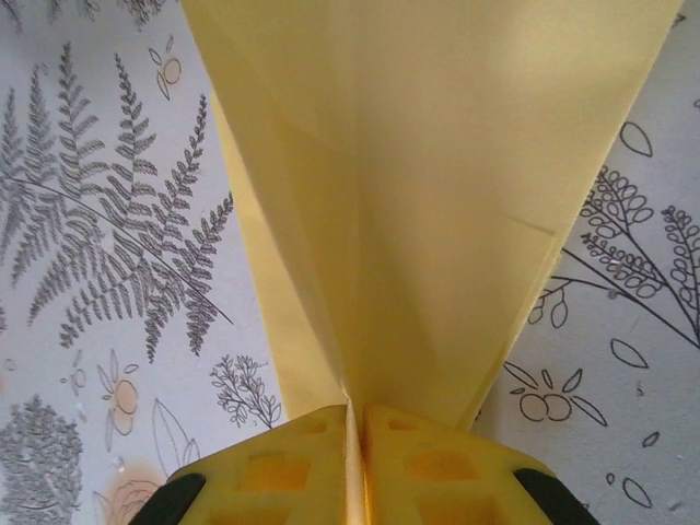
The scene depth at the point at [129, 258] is 13.2 centimeters.
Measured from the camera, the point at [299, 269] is 10.2 centimeters away.
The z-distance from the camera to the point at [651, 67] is 7.2 centimeters.
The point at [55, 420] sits 15.0 centimeters from the camera.
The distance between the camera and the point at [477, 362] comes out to 8.5 centimeters.
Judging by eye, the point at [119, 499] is 13.4 centimeters from the camera.
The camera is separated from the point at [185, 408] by 12.1 centimeters.
